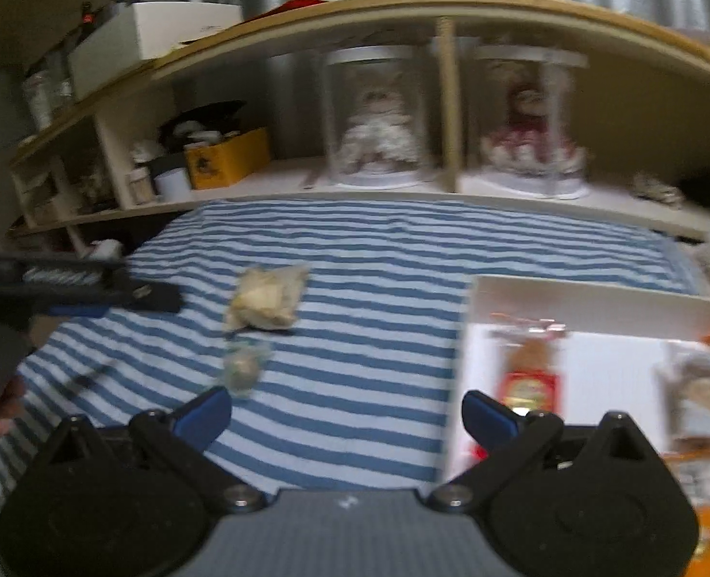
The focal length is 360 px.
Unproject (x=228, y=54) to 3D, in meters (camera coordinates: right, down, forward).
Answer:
(-0.202, -0.386, 0.470)

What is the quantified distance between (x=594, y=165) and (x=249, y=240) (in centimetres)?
64.7

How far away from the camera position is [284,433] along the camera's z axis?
23.8 centimetres

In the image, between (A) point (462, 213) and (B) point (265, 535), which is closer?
(B) point (265, 535)

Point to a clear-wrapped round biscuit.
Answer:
[703,392]

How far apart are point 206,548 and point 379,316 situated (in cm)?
28.4

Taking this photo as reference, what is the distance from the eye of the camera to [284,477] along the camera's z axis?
21.1 cm

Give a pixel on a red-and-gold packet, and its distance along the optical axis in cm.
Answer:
(529,386), 21.2 cm

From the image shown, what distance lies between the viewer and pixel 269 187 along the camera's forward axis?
60.2 centimetres

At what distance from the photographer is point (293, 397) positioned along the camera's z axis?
0.856 ft

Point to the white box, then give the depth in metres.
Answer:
(589, 295), 0.253 metres

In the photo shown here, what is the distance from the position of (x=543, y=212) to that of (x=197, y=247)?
47.1 cm

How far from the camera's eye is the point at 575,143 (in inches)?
17.20

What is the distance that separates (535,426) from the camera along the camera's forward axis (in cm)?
7.7

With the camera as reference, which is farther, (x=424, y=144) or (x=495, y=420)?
(x=424, y=144)

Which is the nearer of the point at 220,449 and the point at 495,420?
the point at 495,420

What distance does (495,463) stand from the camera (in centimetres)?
6.4

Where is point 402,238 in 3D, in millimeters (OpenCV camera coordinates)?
(54, -58, 407)

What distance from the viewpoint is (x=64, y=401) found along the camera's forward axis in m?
0.248

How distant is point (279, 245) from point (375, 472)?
0.971 ft
